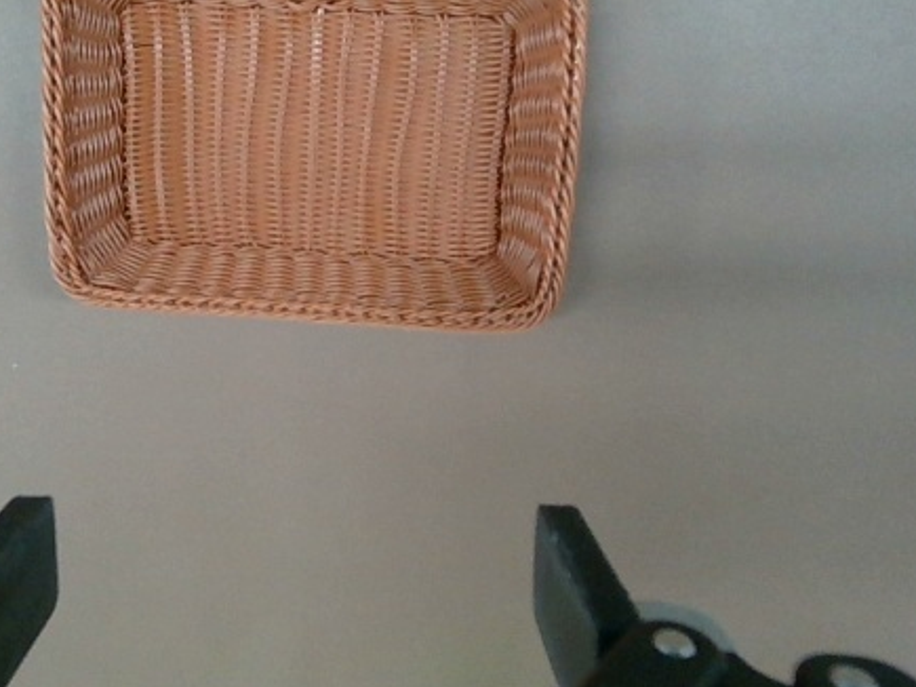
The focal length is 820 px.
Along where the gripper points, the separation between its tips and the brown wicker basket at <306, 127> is 43 centimeters.
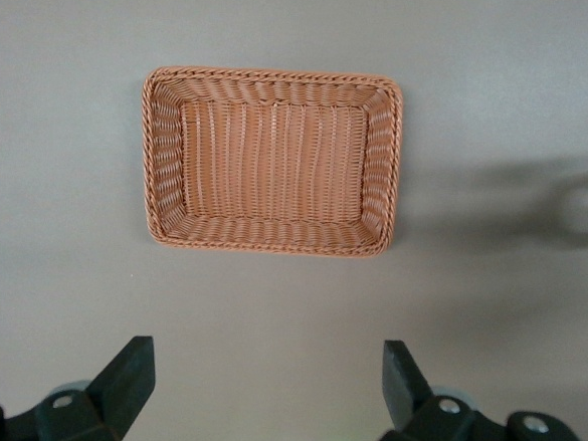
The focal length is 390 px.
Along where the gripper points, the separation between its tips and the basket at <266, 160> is 43 centimeters.
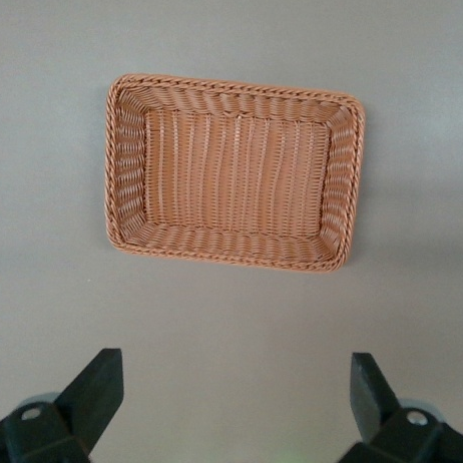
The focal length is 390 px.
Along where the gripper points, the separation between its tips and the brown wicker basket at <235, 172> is 43 centimeters.
